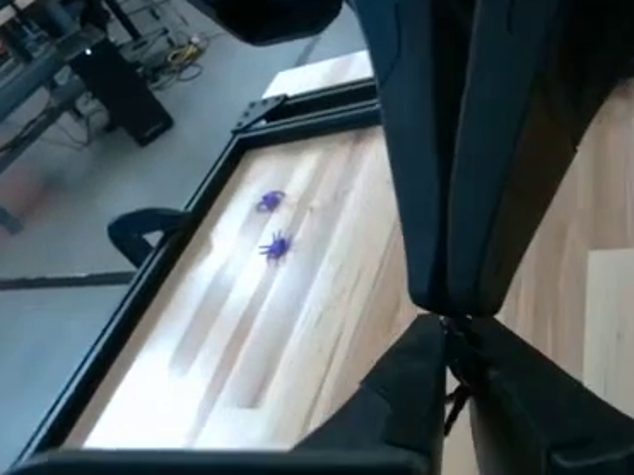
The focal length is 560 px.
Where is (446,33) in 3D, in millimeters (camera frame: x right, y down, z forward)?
(21, -33, 87)

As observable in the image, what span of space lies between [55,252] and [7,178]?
1.551 m

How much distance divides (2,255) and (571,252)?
11.542 feet

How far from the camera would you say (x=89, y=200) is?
332.4 cm

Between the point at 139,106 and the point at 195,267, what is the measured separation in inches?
124.77

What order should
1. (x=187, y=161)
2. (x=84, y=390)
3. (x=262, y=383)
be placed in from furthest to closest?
(x=187, y=161) > (x=84, y=390) > (x=262, y=383)

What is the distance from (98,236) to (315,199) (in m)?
2.625

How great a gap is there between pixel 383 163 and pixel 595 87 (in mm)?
464

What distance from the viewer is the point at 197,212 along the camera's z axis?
636 mm

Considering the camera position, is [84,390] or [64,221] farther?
[64,221]

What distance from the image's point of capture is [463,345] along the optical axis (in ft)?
0.292

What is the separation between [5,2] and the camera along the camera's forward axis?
10.480 ft

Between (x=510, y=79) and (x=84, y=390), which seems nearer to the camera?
(x=510, y=79)

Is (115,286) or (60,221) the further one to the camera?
(60,221)

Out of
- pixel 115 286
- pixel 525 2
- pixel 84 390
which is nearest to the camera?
pixel 525 2

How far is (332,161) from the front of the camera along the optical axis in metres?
0.598

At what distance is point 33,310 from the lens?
2.720 meters

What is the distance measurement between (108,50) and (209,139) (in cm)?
80.2

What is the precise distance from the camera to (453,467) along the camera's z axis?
0.302 metres

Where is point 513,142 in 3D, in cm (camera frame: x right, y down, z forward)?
(2.8, -1.3, 7.5)

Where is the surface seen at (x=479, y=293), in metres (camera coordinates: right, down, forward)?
(0.024, 0.008, 0.078)

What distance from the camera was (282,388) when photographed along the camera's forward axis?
409 mm

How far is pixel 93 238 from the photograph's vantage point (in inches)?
116.75
